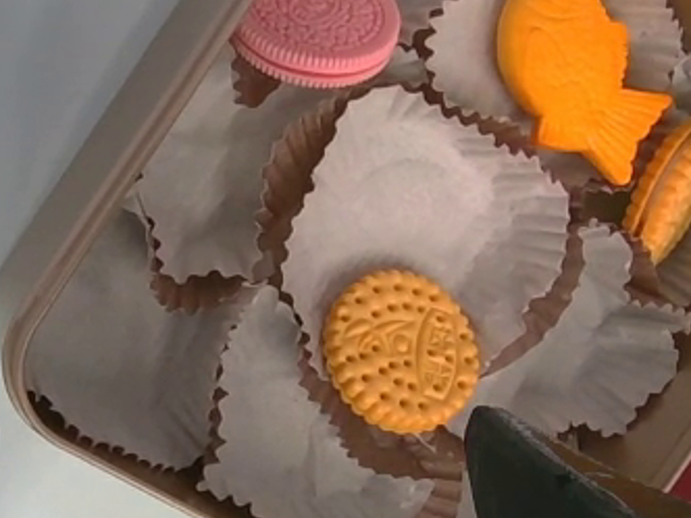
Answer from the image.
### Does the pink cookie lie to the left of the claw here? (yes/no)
No.

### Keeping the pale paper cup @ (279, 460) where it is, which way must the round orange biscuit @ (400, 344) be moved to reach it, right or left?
Left.

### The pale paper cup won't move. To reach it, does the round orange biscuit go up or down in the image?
Down.

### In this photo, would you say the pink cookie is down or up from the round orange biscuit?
Up.

